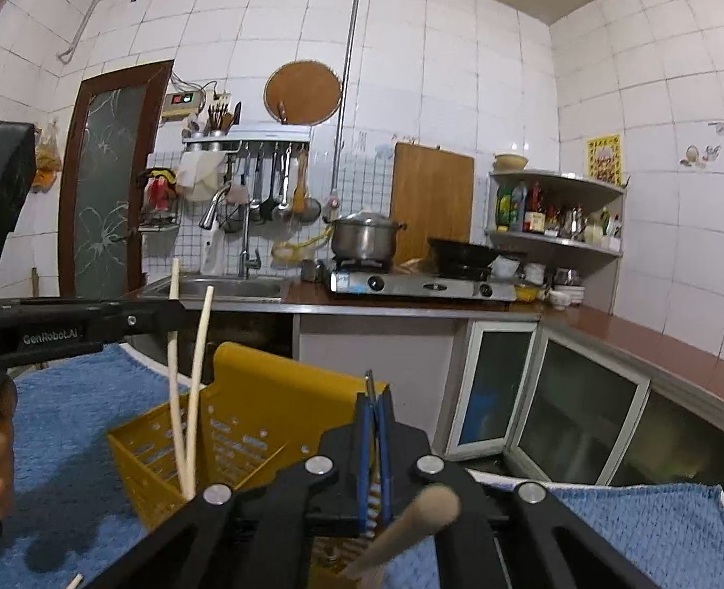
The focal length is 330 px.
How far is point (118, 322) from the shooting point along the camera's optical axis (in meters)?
0.128

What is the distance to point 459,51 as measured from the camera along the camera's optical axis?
1439mm

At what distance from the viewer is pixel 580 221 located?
4.216 feet

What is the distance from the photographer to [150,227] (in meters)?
1.182

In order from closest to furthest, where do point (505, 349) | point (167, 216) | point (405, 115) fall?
point (505, 349)
point (167, 216)
point (405, 115)

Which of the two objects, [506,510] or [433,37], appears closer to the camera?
[506,510]

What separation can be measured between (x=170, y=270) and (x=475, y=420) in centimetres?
153.8

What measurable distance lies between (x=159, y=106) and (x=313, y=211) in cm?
99.7

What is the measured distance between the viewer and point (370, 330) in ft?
3.553

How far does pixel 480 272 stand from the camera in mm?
1258

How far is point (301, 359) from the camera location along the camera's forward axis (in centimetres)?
103.5

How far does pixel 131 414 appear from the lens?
1.064 ft

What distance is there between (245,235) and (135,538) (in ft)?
4.142

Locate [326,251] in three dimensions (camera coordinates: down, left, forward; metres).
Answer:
(-0.200, 0.165, 1.515)

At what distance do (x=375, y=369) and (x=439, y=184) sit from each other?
38.27 inches

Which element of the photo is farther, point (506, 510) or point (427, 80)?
point (427, 80)

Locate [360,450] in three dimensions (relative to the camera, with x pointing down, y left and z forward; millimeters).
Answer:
(43, 1, 84)

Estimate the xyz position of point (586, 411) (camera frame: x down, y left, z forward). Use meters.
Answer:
(0.385, -0.764, 0.875)

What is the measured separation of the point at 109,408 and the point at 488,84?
2087 millimetres

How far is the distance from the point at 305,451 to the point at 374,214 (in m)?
1.114

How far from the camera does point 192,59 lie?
3.920ft

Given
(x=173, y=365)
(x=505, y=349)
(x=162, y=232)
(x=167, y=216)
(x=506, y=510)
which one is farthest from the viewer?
(x=162, y=232)
